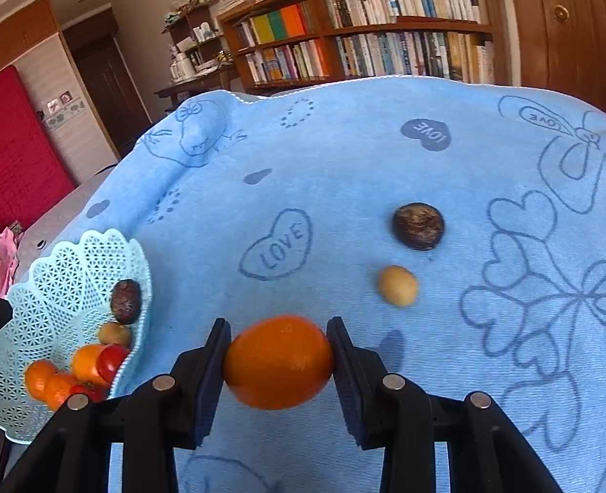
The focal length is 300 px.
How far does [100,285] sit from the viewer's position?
254 millimetres

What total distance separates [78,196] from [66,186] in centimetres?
115.8

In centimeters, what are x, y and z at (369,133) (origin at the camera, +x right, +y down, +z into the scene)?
(8.6, -14.3, 35.6)

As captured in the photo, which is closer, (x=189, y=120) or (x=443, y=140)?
(x=443, y=140)

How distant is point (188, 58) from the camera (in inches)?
80.11

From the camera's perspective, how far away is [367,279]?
210 mm

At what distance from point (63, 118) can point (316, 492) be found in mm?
3916

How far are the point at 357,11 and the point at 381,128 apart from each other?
1.11m

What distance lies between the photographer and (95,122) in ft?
8.81

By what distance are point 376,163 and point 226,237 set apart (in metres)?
0.17

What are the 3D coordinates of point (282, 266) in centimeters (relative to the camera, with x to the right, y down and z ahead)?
(-1.6, 1.6, 23.7)

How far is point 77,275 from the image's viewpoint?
252 millimetres

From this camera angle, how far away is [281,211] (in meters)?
0.28

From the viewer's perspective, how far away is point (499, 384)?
13.1 centimetres

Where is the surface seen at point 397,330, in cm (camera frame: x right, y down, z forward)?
(6.0, 5.2, 17.7)

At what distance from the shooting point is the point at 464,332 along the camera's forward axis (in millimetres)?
162

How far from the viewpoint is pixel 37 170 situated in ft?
6.91

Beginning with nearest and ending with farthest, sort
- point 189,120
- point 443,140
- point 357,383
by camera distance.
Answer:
point 357,383
point 443,140
point 189,120

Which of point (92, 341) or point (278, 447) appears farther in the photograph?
point (92, 341)

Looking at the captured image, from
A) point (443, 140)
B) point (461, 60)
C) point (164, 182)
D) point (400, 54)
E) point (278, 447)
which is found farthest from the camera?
point (400, 54)

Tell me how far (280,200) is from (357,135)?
0.15 m

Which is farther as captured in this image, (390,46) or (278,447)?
(390,46)

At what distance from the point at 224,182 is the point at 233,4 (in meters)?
1.71
